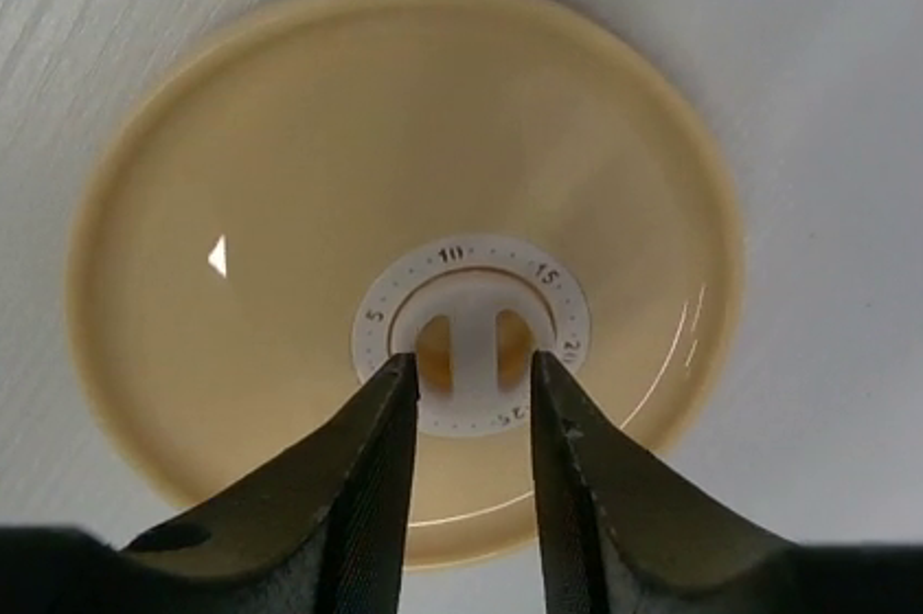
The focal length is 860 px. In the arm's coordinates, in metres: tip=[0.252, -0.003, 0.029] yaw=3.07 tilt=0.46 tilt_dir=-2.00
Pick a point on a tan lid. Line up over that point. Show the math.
Tan lid: at (380, 119)
Spot straight below the gripper: (460, 350)
Error right in the image ≈ -0.013 m
Error up in the image ≈ 0.043 m
Image right, in the arm's axes = (cos(yaw), sin(yaw)) = (cos(3.07), sin(3.07)) = (-0.997, 0.072)
Image up, in the arm's axes = (-sin(yaw), cos(yaw)) = (-0.072, -0.997)
Move = error right * image right + error up * image up = -0.013 * (-0.997, 0.072) + 0.043 * (-0.072, -0.997) = (0.010, -0.044) m
Goal = tip + move = (0.252, -0.003) + (0.010, -0.044) = (0.262, -0.047) m
Distance to move = sqrt(0.010^2 + (-0.044)^2) = 0.045 m
Lined up before the move (within 0.02 m)? 0.045 >= 0.02, so no
